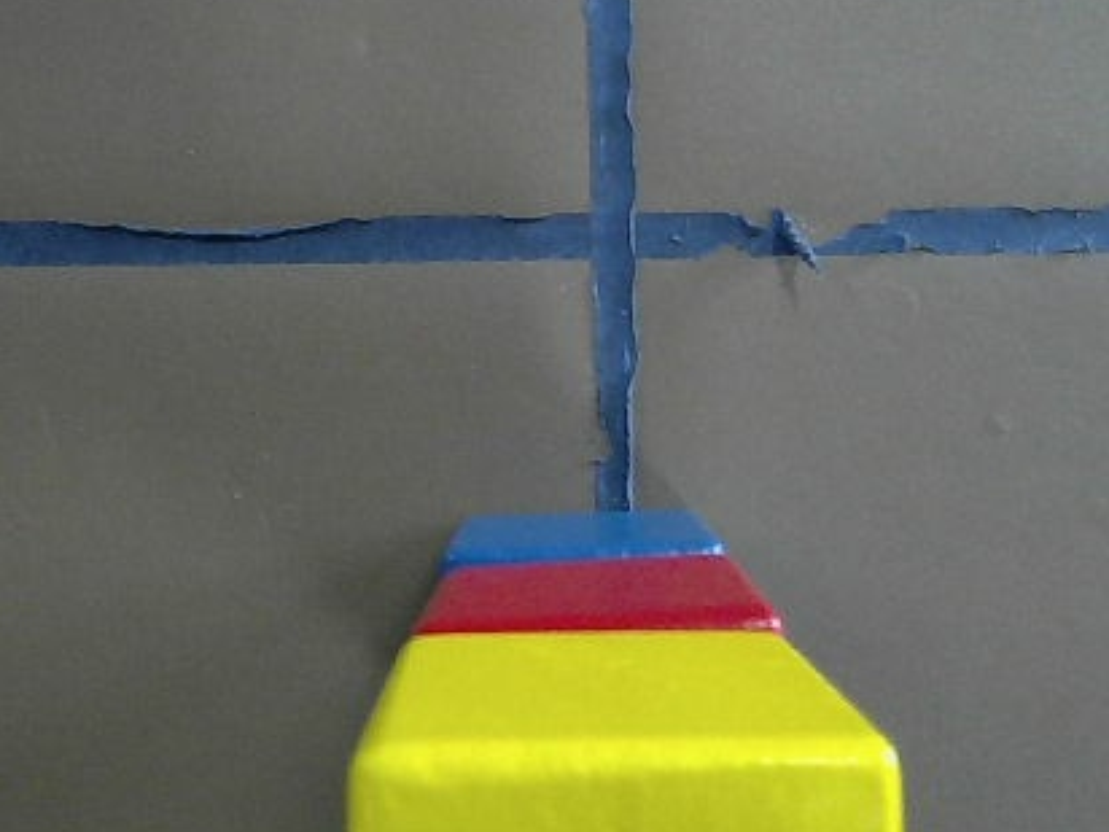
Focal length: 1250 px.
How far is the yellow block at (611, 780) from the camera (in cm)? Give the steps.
True size ≈ 5.3 cm
Endpoints: (351, 780), (897, 780)
Apparent size = 897 - 351 = 546 px
Depth = focal length · true size / apparent size = 1250 · 5.3 / 546 = 12.1 cm
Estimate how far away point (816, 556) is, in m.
0.263
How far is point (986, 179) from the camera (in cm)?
26.6
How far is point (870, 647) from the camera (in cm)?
26.2
